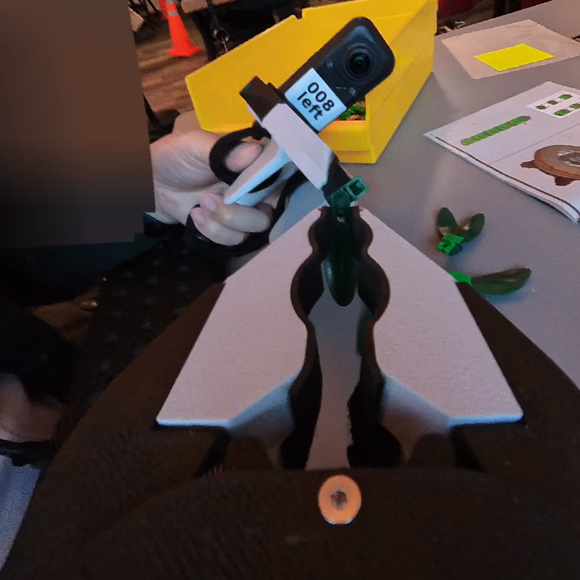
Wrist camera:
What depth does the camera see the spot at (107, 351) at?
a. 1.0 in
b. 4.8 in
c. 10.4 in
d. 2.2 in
c
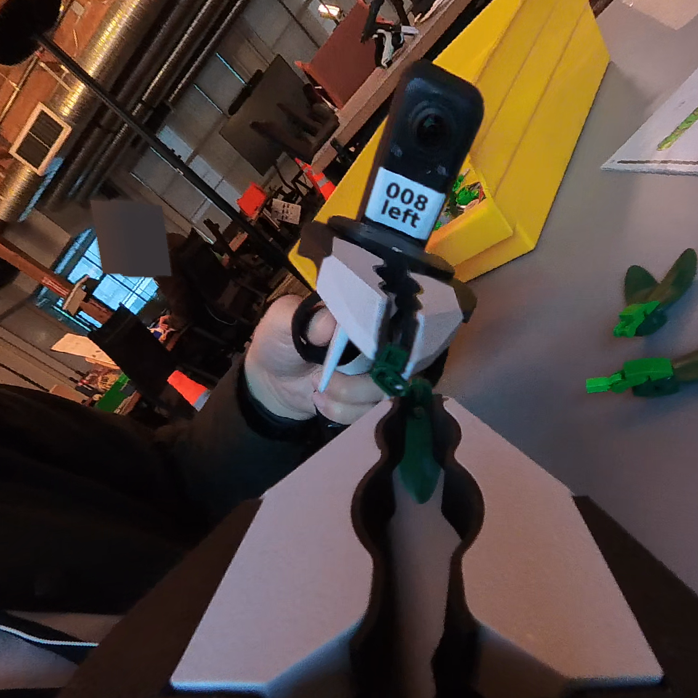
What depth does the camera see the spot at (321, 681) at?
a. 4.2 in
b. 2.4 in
b
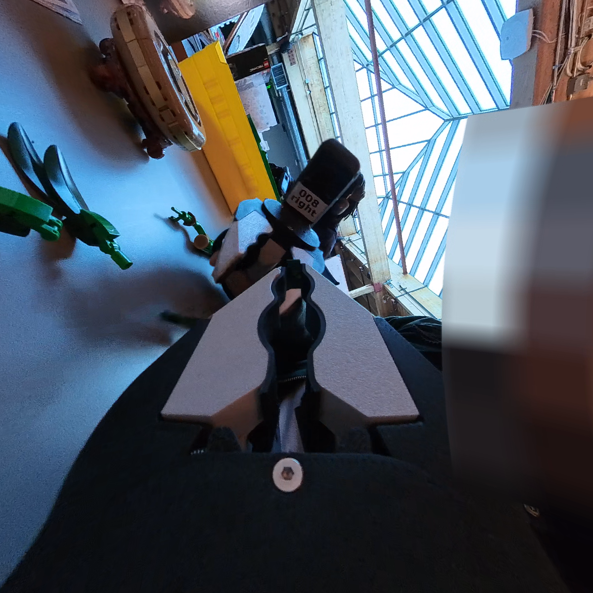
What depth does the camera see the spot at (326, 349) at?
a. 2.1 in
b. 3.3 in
b
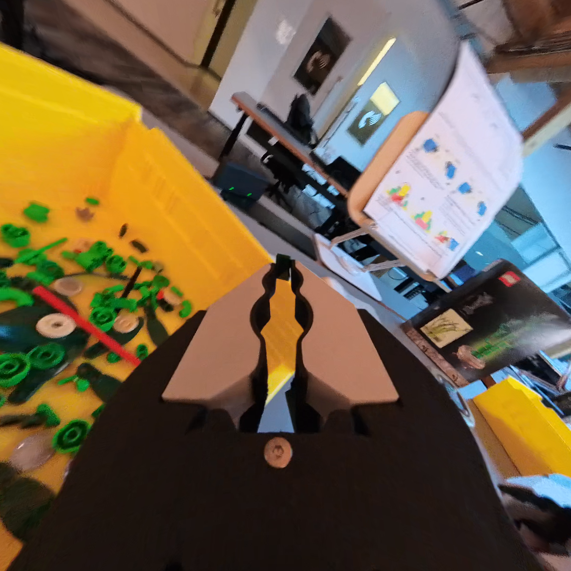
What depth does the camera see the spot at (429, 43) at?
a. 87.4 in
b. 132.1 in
b
